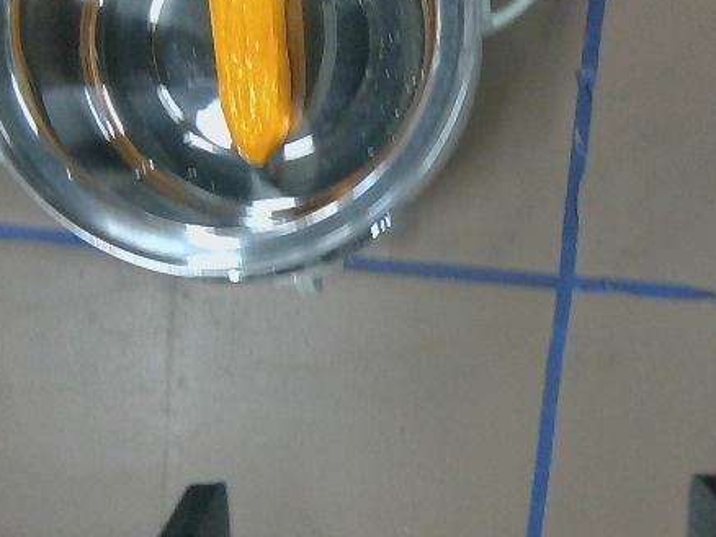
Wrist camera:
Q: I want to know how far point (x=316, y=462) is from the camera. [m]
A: 0.515m
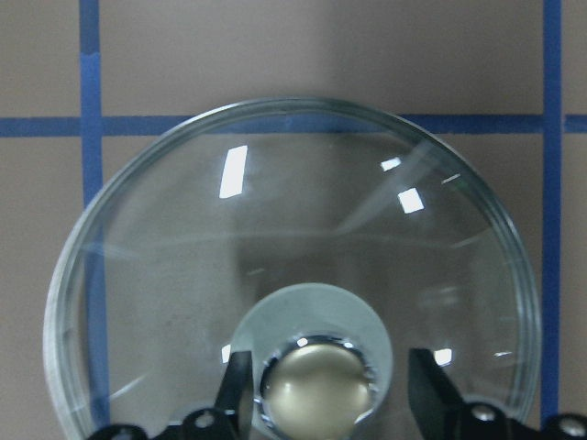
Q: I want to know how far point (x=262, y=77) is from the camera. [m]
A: 0.216m
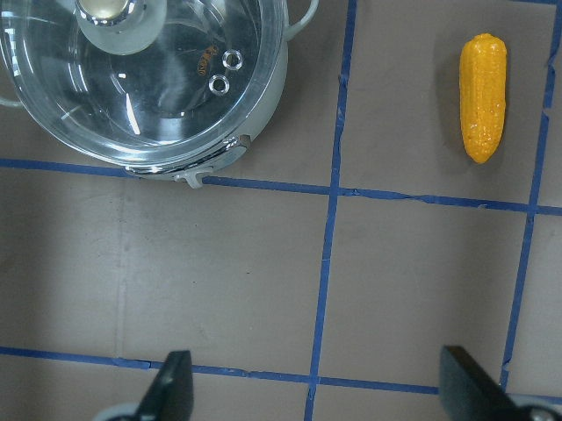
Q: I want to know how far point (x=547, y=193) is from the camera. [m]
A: 0.481m
